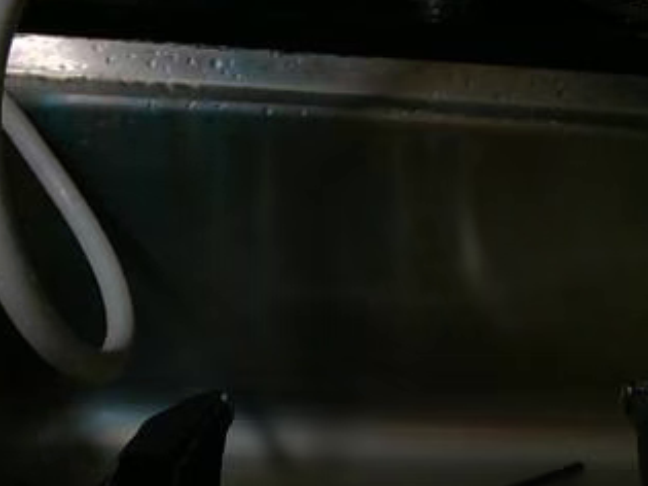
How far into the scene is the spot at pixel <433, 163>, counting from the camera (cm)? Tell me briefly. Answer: The distance from the camera to the spot at pixel <433, 163> is 38.2cm.
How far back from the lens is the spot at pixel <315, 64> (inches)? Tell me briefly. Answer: The z-distance from the camera to the spot at pixel <315, 64> is 14.9in.
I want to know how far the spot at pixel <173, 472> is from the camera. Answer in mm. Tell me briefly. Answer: The spot at pixel <173, 472> lies at roughly 84mm from the camera.
